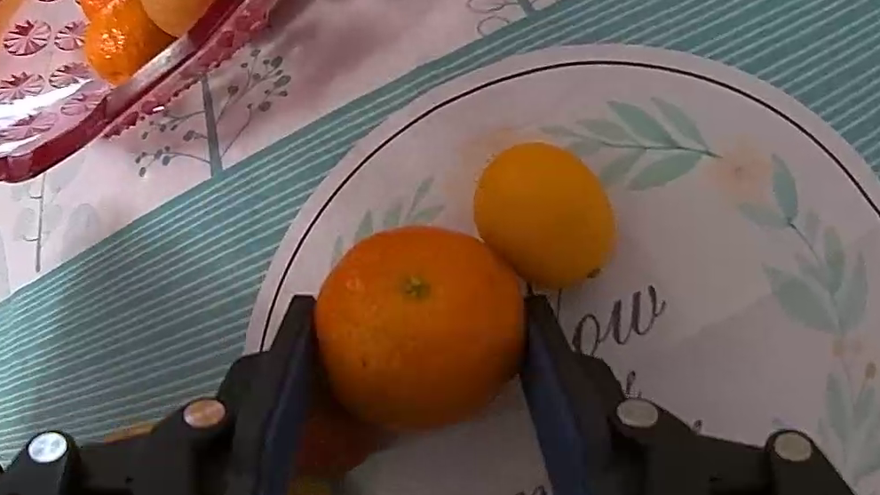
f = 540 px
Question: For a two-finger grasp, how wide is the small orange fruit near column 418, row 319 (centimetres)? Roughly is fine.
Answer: My estimate is 4 centimetres.

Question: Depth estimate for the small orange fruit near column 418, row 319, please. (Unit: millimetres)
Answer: Close to 105 millimetres.

